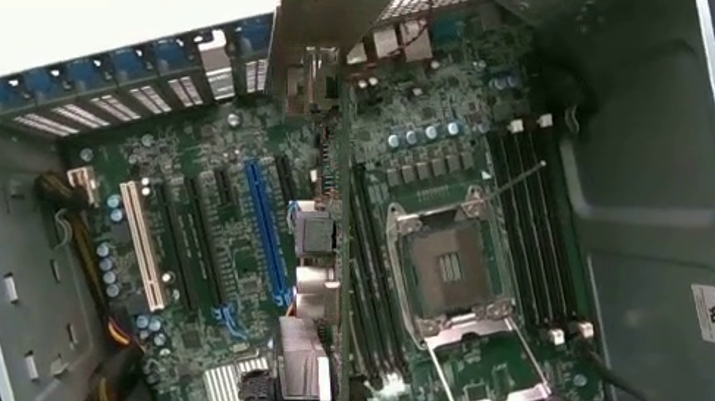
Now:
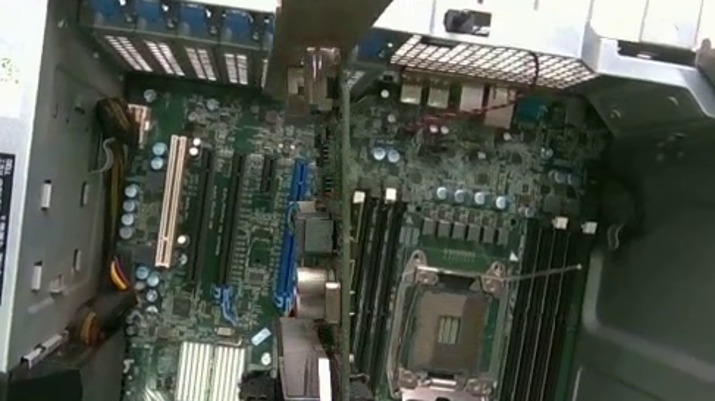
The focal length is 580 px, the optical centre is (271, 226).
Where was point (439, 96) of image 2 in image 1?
[356, 51]
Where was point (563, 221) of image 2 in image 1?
[518, 123]
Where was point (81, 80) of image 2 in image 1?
[8, 167]
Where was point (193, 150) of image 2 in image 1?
[144, 190]
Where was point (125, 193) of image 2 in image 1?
[98, 254]
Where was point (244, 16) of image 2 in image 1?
[130, 53]
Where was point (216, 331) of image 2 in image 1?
[232, 350]
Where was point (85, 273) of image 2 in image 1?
[87, 343]
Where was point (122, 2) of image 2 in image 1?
[14, 83]
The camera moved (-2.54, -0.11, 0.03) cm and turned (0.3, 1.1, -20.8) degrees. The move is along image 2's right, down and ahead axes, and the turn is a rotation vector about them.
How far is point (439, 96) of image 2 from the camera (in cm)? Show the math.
In image 1: (356, 51)
Lens distortion: small
With the camera's turn undone = (356, 51) rotated by (-0.3, -1.1, 20.8) degrees = (400, 94)
Parallax in x = 400 - 439 = -39 px
Pixels from centre = 400 - 271 = 129 px
Depth = (focal length * move right - pixels from centre * move ahead) / parallax = (580 * (-2.54) - 129 * 0.03) / (-39) = (-1473.2 - 3.87) / (-39) = -1477.07 / (-39) = 37.9 cm
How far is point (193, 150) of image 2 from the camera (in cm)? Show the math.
In image 1: (144, 190)
Lens distortion: small
With the camera's turn undone = (144, 190) rotated by (-0.3, -1.1, 20.8) degrees = (153, 148)
Parallax in x = 153 - 193 = -40 px
Pixels from centre = 153 - 271 = -118 px
Depth = (focal length * move right - pixels from centre * move ahead) / parallax = (580 * (-2.54) - (-118) * 0.03) / (-40) = (-1473.2 - (-3.54)) / (-40) = -1469.66 / (-40) = 36.7 cm
